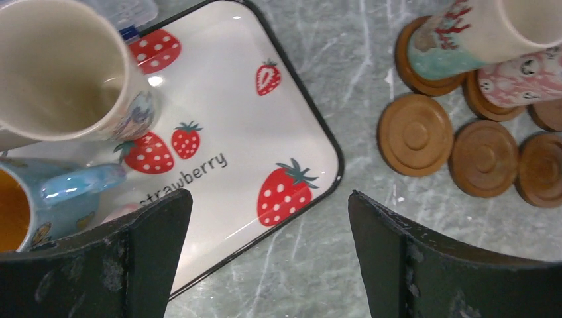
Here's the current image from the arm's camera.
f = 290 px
[request] Reading the photo row by row from the top, which of the blue cup at (x=40, y=205) or the cream cup at (x=59, y=73) would you reach first?
[reply] The cream cup.
[request] Annotating this image, I draw a line starting at the cream cup at (x=59, y=73) and ending at the gripper. Does it head left or right?
[reply] Right.
[request] Does the right side of the frame lie nearer to the blue cup at (x=40, y=205) than the left side does?
[reply] No.
[request] Would you disagree or agree with calling it a mistake to say the blue cup at (x=40, y=205) is right of the gripper from the camera's view?
[reply] Agree.
